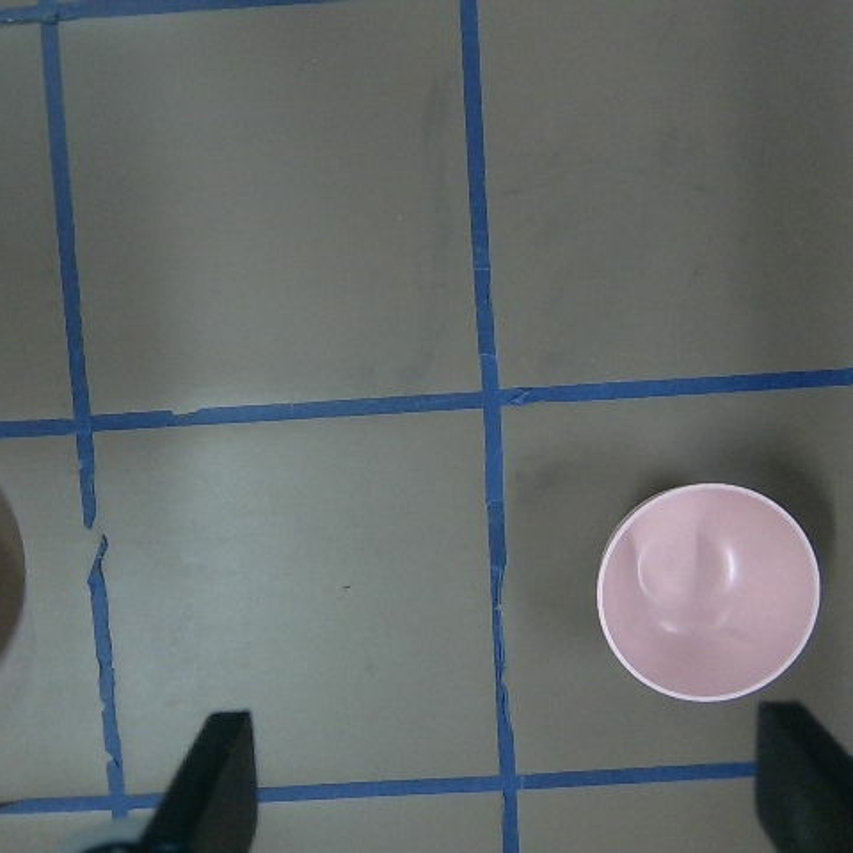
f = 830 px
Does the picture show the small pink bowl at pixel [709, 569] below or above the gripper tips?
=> above
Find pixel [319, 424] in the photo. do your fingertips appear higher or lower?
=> lower
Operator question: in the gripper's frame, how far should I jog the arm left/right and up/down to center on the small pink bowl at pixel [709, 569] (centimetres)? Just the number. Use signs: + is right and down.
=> (14.8, 6.1)
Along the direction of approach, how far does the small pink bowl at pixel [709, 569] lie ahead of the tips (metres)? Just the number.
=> 0.332
